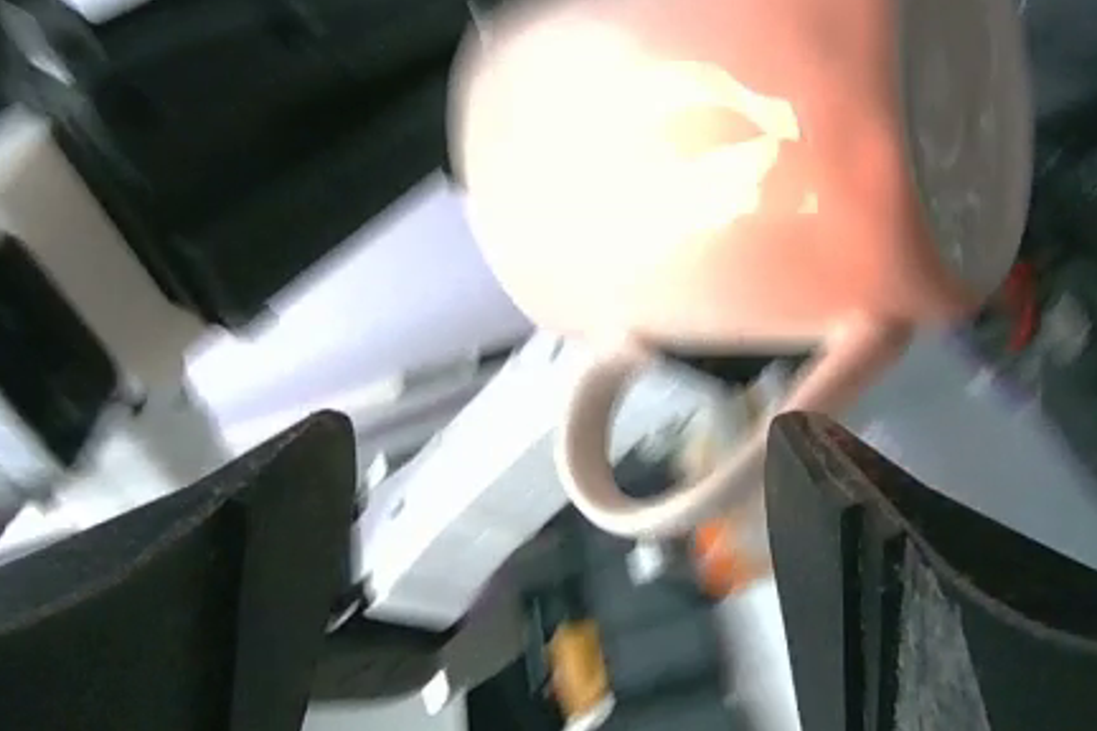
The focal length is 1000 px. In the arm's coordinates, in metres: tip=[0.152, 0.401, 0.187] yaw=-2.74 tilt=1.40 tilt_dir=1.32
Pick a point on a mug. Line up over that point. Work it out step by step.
Mug: pixel (742, 166)
Spot straight below the gripper: right of the image
Error right in the image ≈ -0.029 m
Error up in the image ≈ -0.014 m
Image right, in the arm's axes = (cos(yaw), sin(yaw)) = (cos(-2.74), sin(-2.74)) = (-0.920, -0.391)
Image up, in the arm's axes = (-sin(yaw), cos(yaw)) = (0.391, -0.920)
Move = error right · image right + error up · image up = -0.029 · (-0.920, -0.391) + (-0.014) · (0.391, -0.920) = (0.021, 0.024) m
New position = tip + move = (0.152, 0.401) + (0.021, 0.024) = (0.173, 0.425) m
Length of the move = √(0.021² + 0.024²) = 0.032 m
Already lined up (within 0.02 m)? 0.032 ≥ 0.02, so no
